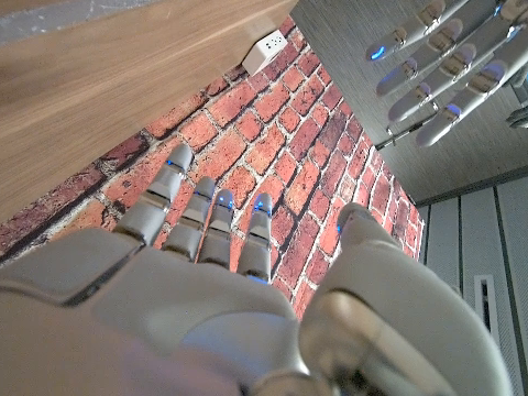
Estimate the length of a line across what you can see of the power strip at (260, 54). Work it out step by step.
Real span: about 14.0 cm
Edge pixels: (245, 70), (281, 34)
Apparent span = sqrt((281 - 245)^2 + (70 - 34)^2) = 51 px
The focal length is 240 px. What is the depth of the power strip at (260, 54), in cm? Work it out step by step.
Depth = focal length * real span / apparent span = 240 * 14.0 / 51 = 65.9 cm
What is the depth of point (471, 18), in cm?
18.6
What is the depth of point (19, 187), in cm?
28.0
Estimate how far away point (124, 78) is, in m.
0.28
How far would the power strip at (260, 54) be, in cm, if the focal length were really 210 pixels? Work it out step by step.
Depth = focal length * real span / apparent span = 210 * 14.0 / 51 = 57.6 cm
